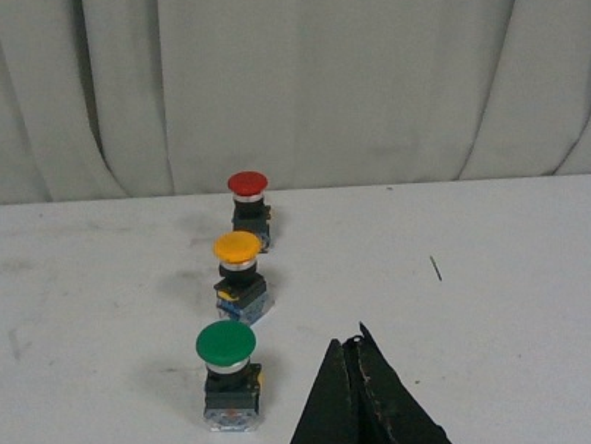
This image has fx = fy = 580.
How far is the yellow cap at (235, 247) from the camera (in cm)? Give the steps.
True size ≈ 3.6 cm
Endpoints: (214, 247), (259, 247)
Size in the image = 259 − 214 = 45 px
Depth = focal length × true size / size in the image = 580 × 3.6 / 45 = 46.4 cm
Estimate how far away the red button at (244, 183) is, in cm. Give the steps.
True size ≈ 3.6 cm
Endpoints: (228, 183), (266, 183)
Size in the image = 266 − 228 = 38 px
Depth = focal length × true size / size in the image = 580 × 3.6 / 38 = 54.9 cm
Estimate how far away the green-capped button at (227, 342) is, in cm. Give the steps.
True size ≈ 3.7 cm
Endpoints: (196, 342), (255, 342)
Size in the image = 255 − 196 = 59 px
Depth = focal length × true size / size in the image = 580 × 3.7 / 59 = 36.4 cm
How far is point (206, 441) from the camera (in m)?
0.40
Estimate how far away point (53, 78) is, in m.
0.56
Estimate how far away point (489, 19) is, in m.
0.58
